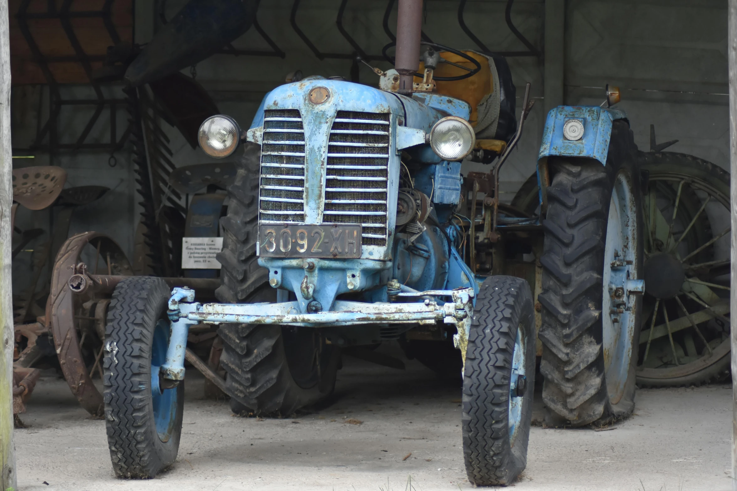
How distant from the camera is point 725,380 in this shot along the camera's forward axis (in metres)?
13.2

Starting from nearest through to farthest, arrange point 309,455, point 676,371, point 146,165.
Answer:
1. point 309,455
2. point 676,371
3. point 146,165

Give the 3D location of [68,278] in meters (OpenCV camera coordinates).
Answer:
(-1.65, 0.18, 10.10)

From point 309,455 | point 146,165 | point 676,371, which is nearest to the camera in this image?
point 309,455

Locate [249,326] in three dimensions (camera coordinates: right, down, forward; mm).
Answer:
(-609, 416, 9376)

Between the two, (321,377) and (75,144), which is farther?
(75,144)

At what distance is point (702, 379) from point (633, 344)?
5.87 feet

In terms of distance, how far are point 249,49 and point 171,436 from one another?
355 inches

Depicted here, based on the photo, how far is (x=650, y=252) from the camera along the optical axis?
44.0ft

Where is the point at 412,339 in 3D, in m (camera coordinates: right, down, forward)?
(0.28, 0.61, 11.77)

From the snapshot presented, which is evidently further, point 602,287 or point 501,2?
point 501,2

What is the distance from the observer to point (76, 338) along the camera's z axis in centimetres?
989

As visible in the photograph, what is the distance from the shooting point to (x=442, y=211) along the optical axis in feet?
31.3

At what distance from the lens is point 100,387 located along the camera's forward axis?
12.6 m

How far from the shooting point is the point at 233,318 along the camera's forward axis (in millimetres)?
7445

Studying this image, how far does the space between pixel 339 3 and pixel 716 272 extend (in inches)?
184

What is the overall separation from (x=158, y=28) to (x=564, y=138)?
754cm

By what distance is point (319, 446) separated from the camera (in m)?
9.08

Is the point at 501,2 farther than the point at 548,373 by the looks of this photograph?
Yes

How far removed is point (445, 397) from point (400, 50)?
137 inches

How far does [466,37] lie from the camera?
53.7 feet

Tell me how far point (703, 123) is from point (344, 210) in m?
8.53

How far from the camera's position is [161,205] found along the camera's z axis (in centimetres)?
1527
